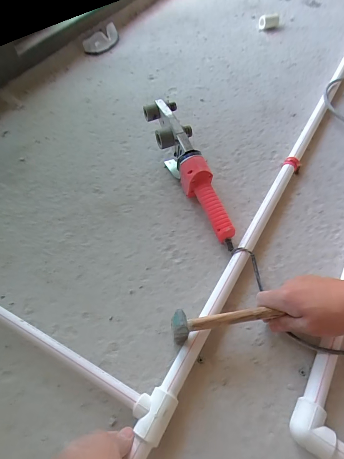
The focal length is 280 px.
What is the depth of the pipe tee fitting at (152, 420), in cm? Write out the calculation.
Opposite edges: (166, 391), (143, 440)
Actual size ≈ 7.1 cm
Size in the image = √((166 − 143)² + (440 − 391)²) = 54 px
Distance from the camera = focal length × actual size ÷ size in the image = 280 × 7.1 ÷ 54 = 36.8 cm
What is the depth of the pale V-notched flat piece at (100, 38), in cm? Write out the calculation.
Opposite edges: (84, 52), (117, 31)
Actual size ≈ 12.7 cm
Size in the image = √((117 − 84)² + (52 − 31)²) = 39 px
Distance from the camera = focal length × actual size ÷ size in the image = 280 × 12.7 ÷ 39 = 91.2 cm
